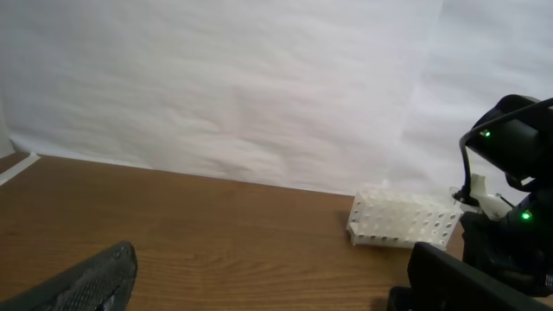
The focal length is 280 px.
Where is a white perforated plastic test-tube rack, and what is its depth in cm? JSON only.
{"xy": [398, 219], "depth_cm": 49.7}
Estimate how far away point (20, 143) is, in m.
0.649
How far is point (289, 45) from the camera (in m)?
0.551
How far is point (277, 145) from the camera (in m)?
0.637
